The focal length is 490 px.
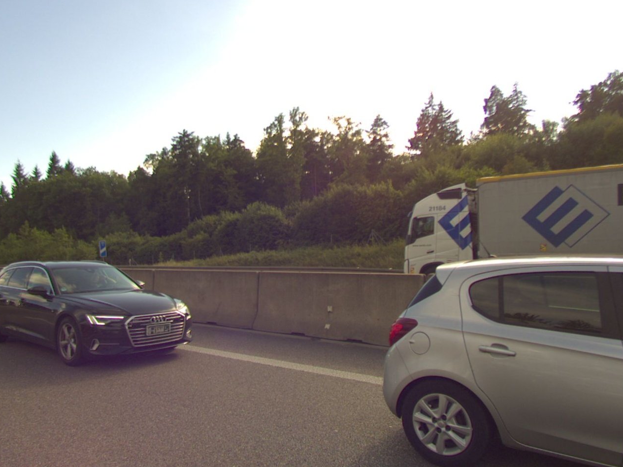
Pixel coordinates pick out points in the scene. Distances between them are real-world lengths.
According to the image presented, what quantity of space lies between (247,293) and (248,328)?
29.7 inches

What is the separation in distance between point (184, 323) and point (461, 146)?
67.3 metres

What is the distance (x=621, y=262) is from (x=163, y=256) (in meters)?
57.4

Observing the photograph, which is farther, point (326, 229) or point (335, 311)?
point (326, 229)

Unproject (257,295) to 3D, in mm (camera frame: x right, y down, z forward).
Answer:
(-1107, 1244, 10002)

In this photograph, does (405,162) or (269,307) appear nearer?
(269,307)

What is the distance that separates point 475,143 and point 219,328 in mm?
61246

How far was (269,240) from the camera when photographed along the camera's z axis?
151ft

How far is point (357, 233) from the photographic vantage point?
41869 mm

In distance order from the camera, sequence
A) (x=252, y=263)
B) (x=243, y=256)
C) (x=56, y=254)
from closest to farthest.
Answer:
(x=252, y=263)
(x=243, y=256)
(x=56, y=254)

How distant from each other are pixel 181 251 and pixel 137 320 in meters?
52.5

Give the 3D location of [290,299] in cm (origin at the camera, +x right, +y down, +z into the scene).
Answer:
(-42, 125, 955)

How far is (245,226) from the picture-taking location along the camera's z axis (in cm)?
4852

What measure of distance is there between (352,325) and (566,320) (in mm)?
5330

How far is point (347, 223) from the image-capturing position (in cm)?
4153

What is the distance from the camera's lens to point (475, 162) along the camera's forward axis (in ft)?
188

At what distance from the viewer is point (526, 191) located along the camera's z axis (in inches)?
772

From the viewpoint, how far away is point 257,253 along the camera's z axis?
44700 millimetres

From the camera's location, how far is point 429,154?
68263 mm

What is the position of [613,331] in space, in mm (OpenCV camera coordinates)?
(1737, 559, 3090)

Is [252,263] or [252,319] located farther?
[252,263]

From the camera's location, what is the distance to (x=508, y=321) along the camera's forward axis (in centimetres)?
343

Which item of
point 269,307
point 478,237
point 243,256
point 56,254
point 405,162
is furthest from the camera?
point 405,162
